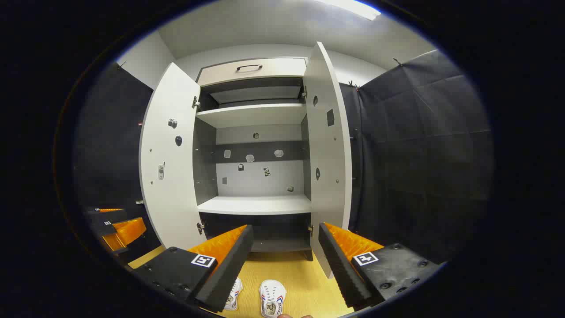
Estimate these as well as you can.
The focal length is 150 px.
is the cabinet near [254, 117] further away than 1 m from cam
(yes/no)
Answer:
no
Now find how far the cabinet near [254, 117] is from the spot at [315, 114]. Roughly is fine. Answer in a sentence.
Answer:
It comes to 0.34 m.
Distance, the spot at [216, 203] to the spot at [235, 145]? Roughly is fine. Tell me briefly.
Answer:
Estimated: 0.38 m.
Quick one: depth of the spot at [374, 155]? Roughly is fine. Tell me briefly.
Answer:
Maybe 0.96 m.
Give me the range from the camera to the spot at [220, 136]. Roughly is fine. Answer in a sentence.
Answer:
It's roughly 0.76 m from the lens.
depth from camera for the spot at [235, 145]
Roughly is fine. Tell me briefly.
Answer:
0.77 m from the camera.
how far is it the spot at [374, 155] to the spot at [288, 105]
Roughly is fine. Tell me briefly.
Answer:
About 0.86 m, straight-line.
